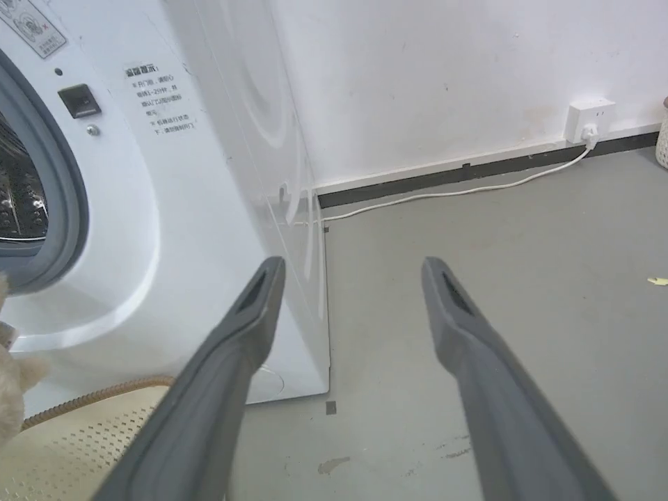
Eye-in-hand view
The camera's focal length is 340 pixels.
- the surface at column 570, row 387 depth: 48.3cm
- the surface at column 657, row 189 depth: 73.6cm
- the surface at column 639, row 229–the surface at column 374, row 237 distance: 55.2cm
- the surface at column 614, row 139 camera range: 83.0cm
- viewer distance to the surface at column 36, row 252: 42.3cm
